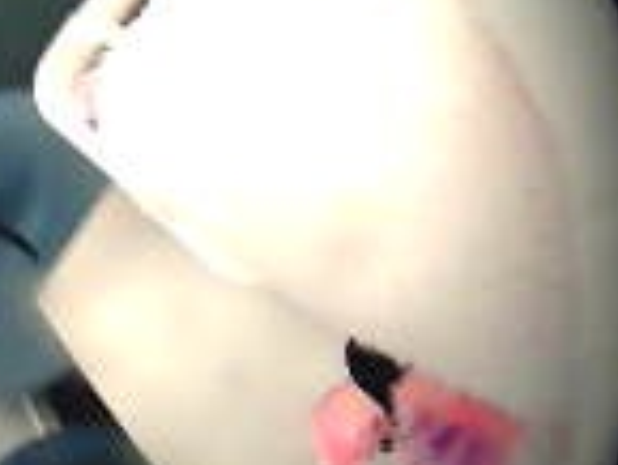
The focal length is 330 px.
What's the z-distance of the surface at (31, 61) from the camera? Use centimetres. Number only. 70.2
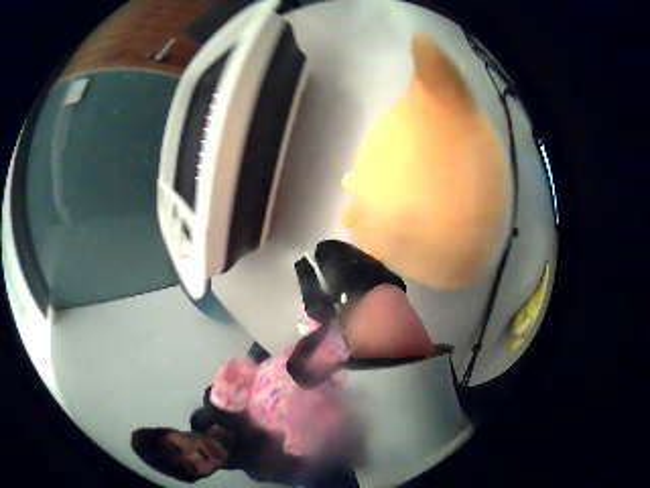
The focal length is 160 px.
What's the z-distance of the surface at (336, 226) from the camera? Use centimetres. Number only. 15.8
